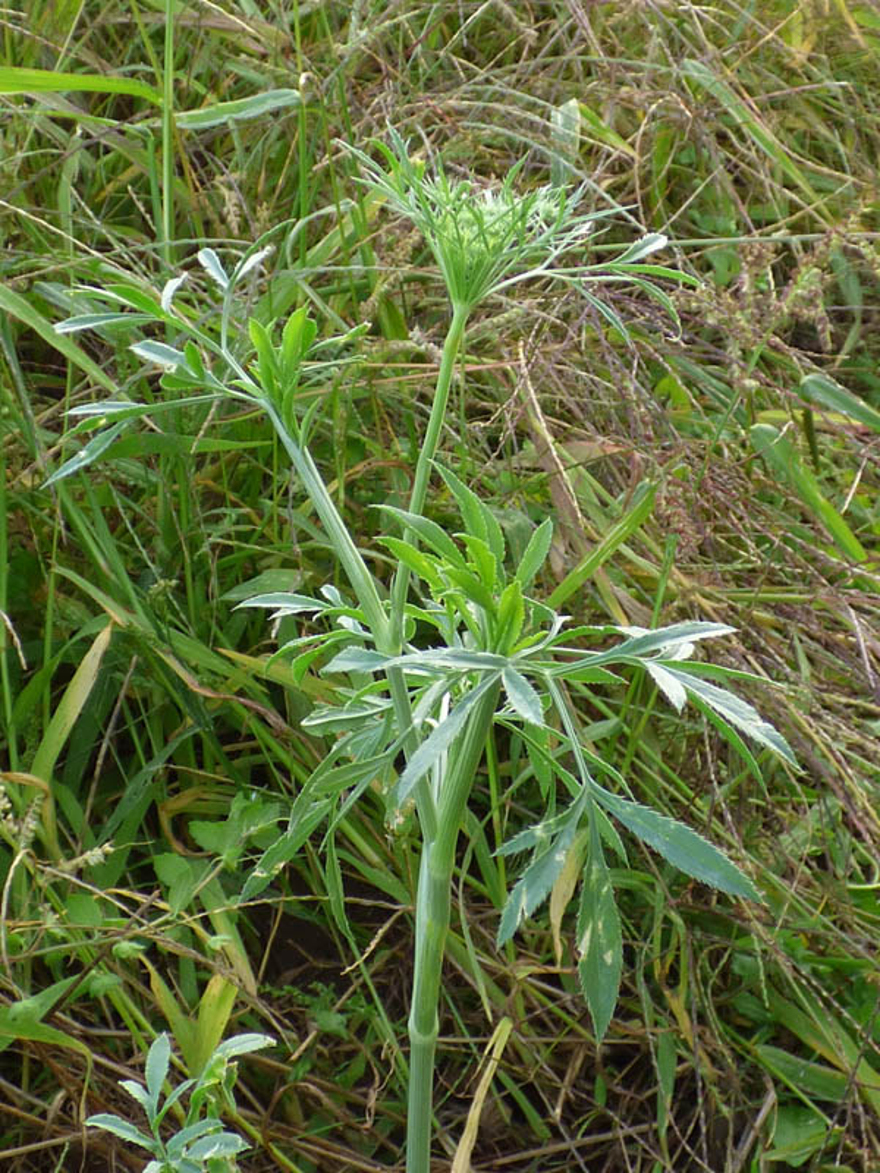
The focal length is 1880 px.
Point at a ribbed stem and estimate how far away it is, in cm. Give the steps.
Position in the image: (430, 453)
Edge pixels: (398, 638), (459, 307)
Apparent span = √((459 − 398)² + (638 − 307)²) = 337 px
True span ≈ 8.1 cm
Distance = focal length × true span ÷ apparent span = 1880 × 8.1 ÷ 337 = 45.2 cm
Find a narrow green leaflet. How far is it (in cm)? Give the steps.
Position in the image: (599, 937)
Edge pixels: (593, 820), (602, 1037)
Apparent span = √((602 − 593)² + (1037 − 820)²) = 217 px
True span ≈ 4.8 cm
Distance = focal length × true span ÷ apparent span = 1880 × 4.8 ÷ 217 = 41.6 cm
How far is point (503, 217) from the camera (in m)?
0.456
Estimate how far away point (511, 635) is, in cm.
42.6
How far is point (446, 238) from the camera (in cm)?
45.4
